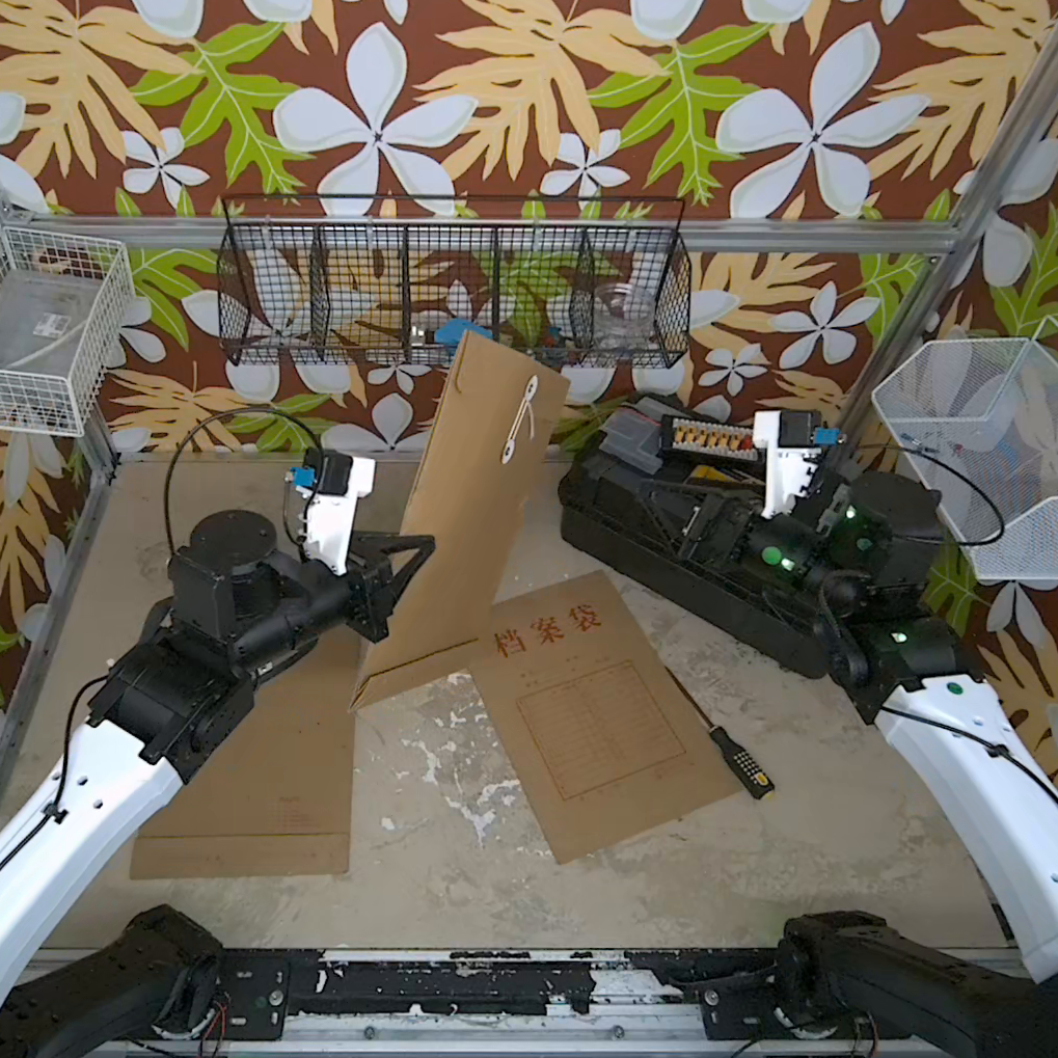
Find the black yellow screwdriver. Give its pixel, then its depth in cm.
(759, 783), 86.9 cm
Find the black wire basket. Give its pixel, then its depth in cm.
(410, 279), 98.5 cm
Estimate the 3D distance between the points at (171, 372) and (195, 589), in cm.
75.2
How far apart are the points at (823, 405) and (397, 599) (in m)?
0.892
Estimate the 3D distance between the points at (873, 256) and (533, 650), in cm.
68.4
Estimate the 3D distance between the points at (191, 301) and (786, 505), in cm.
80.2
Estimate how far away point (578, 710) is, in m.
0.950
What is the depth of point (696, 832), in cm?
86.4
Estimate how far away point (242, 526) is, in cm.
51.3
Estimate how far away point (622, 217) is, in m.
0.949
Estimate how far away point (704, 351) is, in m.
1.113
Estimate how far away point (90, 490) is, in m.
1.246
